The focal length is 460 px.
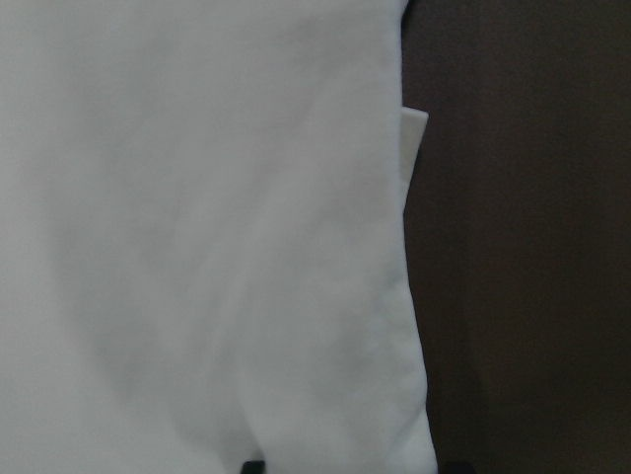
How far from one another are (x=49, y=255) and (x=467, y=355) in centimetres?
15.5

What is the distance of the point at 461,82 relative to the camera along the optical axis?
15.1 cm

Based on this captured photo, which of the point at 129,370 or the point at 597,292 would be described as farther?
the point at 129,370

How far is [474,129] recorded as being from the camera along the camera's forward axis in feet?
0.494

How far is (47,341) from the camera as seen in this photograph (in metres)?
0.171

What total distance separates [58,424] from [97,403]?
0.059 feet

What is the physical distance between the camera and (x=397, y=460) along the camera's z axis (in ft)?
0.468

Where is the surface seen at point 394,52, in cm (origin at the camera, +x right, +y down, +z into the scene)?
(2.6, -6.0, 15.0)

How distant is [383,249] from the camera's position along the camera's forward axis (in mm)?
150

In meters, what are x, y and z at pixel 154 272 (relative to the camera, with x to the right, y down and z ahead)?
(-0.059, 0.013, 0.165)

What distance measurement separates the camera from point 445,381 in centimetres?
15.4

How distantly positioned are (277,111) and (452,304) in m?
0.088

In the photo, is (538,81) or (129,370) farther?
(129,370)

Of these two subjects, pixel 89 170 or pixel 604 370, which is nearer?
pixel 604 370

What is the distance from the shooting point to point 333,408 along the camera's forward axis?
0.147m

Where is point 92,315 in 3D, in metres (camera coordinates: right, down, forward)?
(-0.083, 0.030, 0.169)

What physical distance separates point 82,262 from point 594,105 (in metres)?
0.184

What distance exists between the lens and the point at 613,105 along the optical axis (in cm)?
14.5

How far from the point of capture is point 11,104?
0.561 ft

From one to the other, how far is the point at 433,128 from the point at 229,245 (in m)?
0.080
